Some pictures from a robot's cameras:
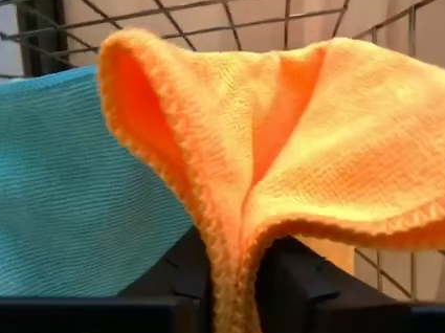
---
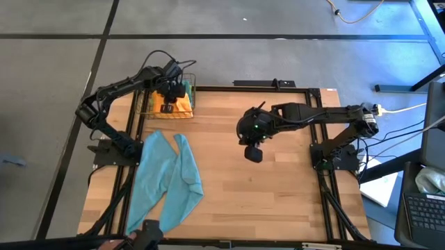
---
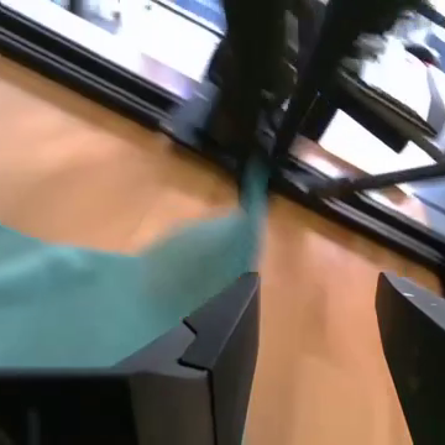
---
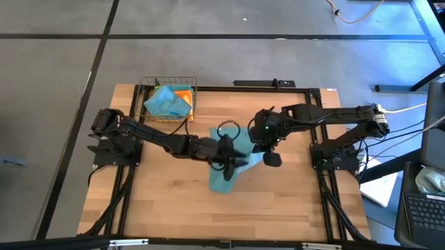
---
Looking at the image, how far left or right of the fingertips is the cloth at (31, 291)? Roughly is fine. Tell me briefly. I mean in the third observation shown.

Close to 19 centimetres to the left.

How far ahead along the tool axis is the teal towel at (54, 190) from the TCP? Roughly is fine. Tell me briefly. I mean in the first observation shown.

Around 3 centimetres forward.

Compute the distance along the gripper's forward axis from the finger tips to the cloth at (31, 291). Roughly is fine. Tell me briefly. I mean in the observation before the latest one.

Approximately 16 centimetres.

